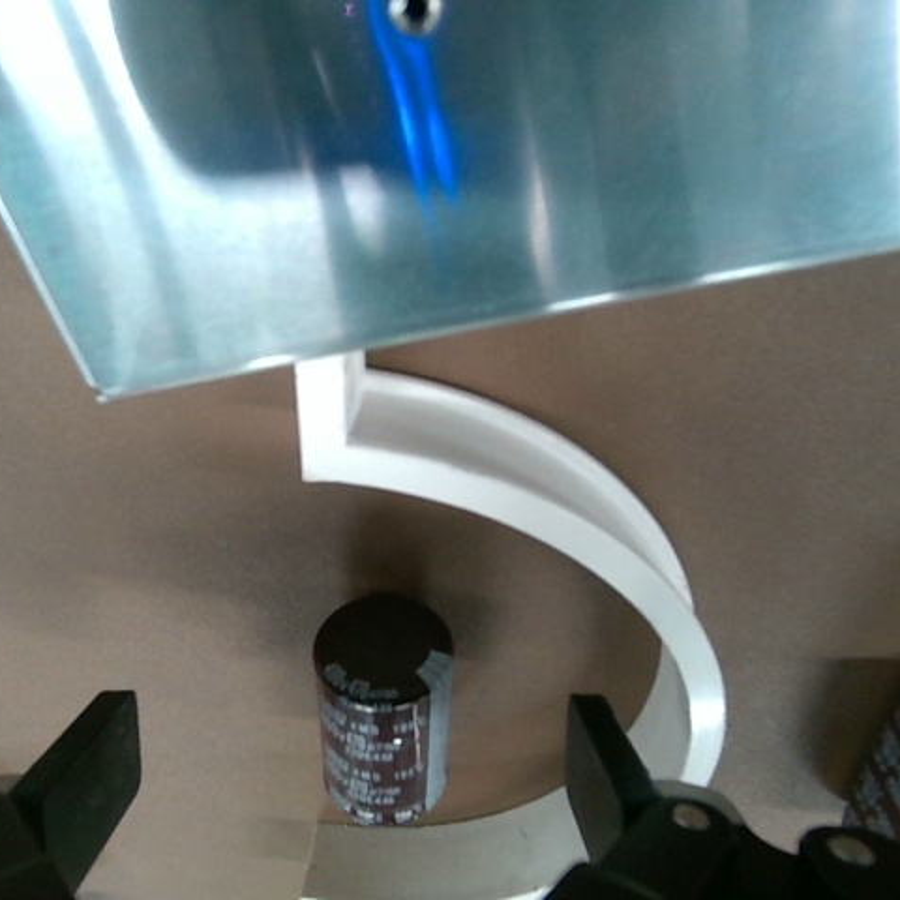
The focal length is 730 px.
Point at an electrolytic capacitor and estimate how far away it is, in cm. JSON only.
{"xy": [381, 711], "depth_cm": 14.5}
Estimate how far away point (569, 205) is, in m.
0.077
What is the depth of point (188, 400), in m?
0.141
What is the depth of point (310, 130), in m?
0.075
